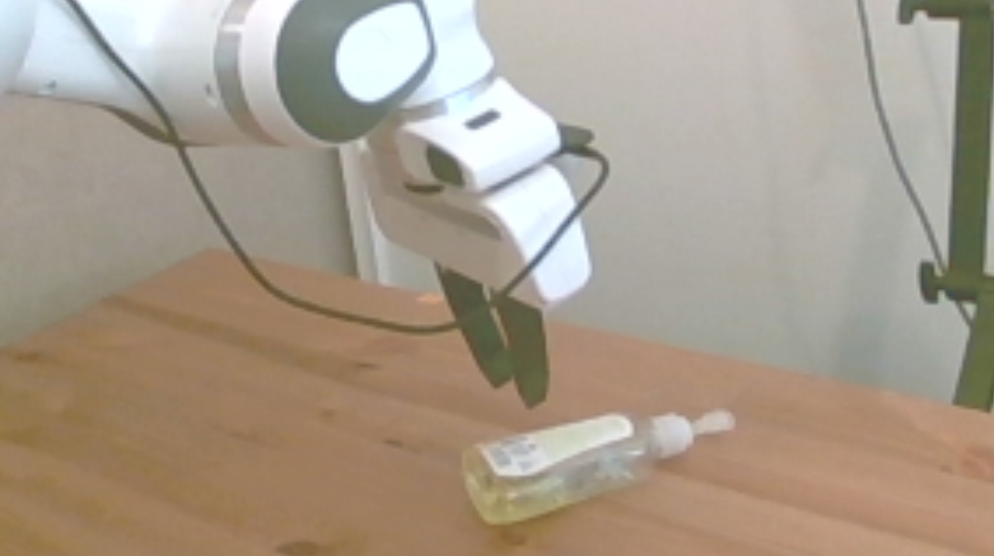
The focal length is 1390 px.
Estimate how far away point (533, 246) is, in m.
0.77
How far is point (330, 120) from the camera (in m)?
0.71
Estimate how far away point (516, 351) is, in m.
0.85
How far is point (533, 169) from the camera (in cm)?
78.0
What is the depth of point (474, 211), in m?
0.81
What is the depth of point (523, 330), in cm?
85.3
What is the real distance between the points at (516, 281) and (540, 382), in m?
0.11
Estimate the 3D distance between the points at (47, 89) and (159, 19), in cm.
8.0
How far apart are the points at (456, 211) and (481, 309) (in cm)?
9.1
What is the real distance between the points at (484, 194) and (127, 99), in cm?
20.4
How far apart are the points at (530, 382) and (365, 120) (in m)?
0.24
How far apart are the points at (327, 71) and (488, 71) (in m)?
0.14
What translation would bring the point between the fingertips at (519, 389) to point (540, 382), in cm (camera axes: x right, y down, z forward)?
1.2, -0.9, -2.2
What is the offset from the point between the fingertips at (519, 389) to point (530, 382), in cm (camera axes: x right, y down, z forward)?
0.5, -1.0, -2.7
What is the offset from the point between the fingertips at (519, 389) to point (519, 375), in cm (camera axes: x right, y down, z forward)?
-0.3, -1.6, -3.4
